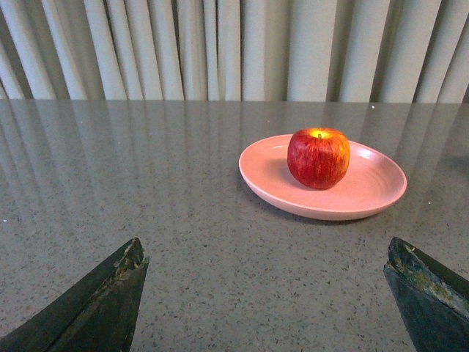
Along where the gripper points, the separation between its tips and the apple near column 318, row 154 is 206 mm.
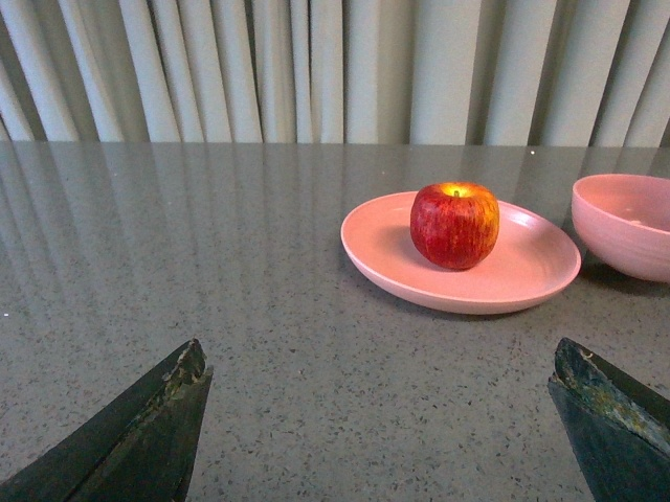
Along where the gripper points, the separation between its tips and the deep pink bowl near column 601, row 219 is 202 mm.
